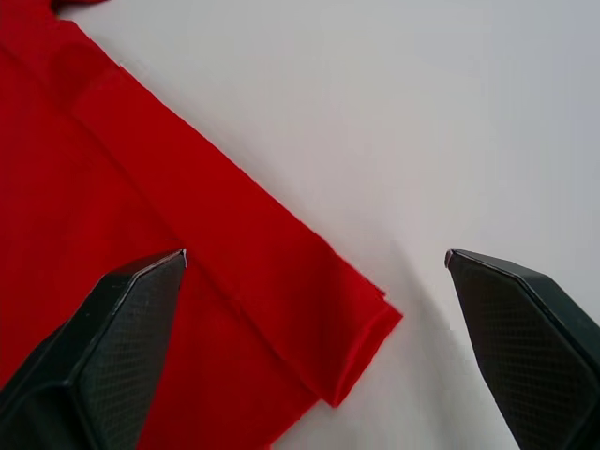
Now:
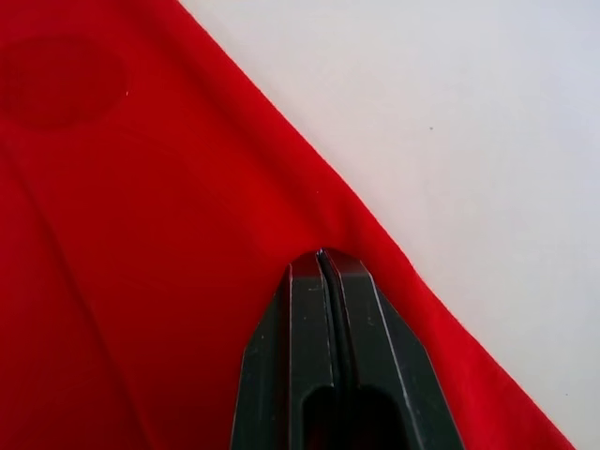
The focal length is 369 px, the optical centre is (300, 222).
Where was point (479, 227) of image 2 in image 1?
[323, 147]
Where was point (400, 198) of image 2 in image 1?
[269, 143]
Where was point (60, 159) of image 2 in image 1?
[64, 176]
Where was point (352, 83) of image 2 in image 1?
[242, 78]
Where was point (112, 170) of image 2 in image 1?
[92, 174]
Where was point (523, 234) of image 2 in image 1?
[357, 144]
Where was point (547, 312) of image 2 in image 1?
[364, 189]
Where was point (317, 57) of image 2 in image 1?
[219, 68]
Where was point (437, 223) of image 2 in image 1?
[292, 153]
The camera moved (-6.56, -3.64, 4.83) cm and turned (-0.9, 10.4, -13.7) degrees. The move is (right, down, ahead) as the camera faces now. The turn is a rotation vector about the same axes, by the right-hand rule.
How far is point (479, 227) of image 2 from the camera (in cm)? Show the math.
In image 1: (323, 147)
Lens distortion: small
Corrected for the turn = (323, 147) rotated by (0.9, -10.4, 13.7) degrees = (274, 141)
Disparity in x = 274 - 479 = -205 px
Pixels from centre = 274 - 300 = -26 px
Depth = (focal length · move right - pixels from centre · move ahead) / disparity = (369 · (-6.56) - (-26) · 4.83) / (-205) = (-2420.64 - (-125.58)) / (-205) = -2295.06 / (-205) = 11.2 cm
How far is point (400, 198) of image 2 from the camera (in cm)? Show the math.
In image 1: (269, 143)
Lens distortion: small
Corrected for the turn = (269, 143) rotated by (0.9, -10.4, 13.7) degrees = (221, 121)
Disparity in x = 221 - 400 = -179 px
Pixels from centre = 221 - 300 = -79 px
Depth = (focal length · move right - pixels from centre · move ahead) / disparity = (369 · (-6.56) - (-79) · 4.83) / (-179) = (-2420.64 - (-381.57)) / (-179) = -2039.07 / (-179) = 11.4 cm
